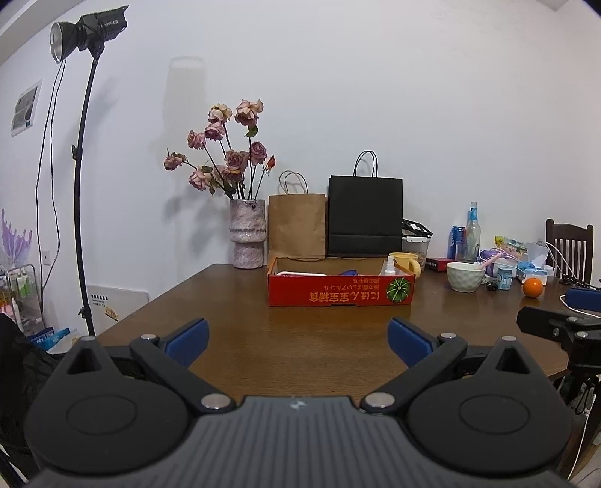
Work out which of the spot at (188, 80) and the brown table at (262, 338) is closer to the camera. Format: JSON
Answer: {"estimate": "brown table at (262, 338)"}
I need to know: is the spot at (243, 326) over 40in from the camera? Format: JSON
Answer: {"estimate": false}
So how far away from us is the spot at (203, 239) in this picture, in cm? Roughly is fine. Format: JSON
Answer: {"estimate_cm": 108}
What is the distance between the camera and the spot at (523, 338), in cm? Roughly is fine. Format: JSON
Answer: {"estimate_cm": 38}
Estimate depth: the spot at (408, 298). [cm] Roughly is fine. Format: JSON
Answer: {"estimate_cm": 60}
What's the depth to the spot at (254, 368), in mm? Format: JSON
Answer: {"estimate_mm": 355}
